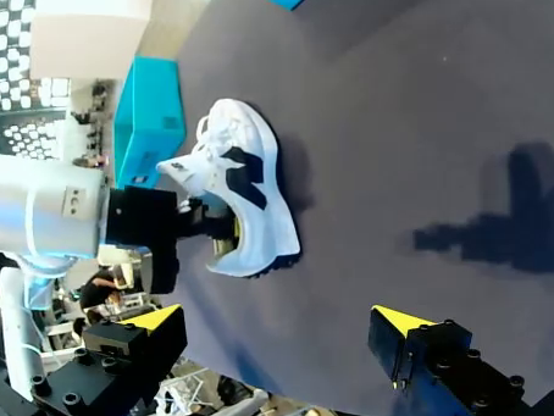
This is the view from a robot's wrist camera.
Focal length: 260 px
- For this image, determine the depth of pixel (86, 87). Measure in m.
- ~4.76 metres
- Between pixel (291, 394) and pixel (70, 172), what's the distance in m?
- ~0.50 metres
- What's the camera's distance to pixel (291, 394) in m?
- ~0.40 metres
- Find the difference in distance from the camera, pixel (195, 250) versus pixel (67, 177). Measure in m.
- ~0.44 metres
